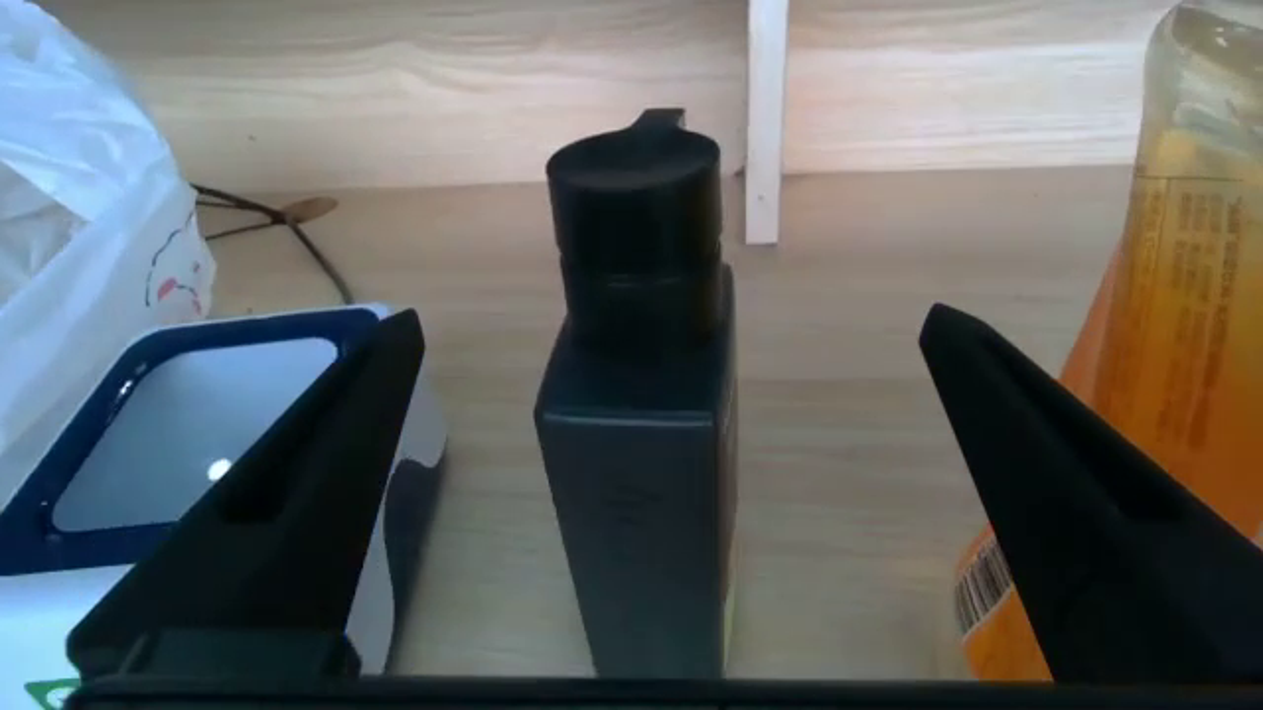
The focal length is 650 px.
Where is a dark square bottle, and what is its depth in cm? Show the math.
Location: (636, 474)
Endpoints: (539, 393), (733, 393)
Apparent size = 733 − 539 = 194 px
Real size ≈ 3.4 cm
Distance = focal length × real size / apparent size = 650 × 3.4 / 194 = 11.4 cm
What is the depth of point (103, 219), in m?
0.253
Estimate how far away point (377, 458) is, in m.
0.098
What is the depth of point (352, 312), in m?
0.214
